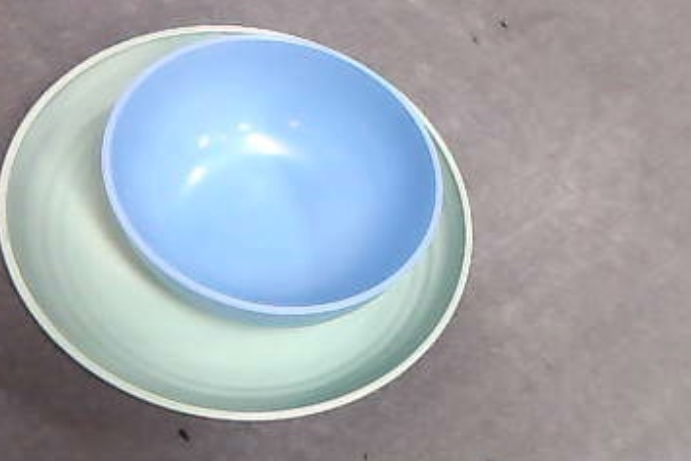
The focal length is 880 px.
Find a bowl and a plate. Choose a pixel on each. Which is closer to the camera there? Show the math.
Bowl: pixel (272, 170), depth ≈ 42.1 cm
Plate: pixel (116, 319), depth ≈ 36.6 cm
Depths: 36.6 < 42.1
Closer: plate
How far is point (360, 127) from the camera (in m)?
0.414
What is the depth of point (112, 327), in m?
0.363
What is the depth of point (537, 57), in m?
0.516
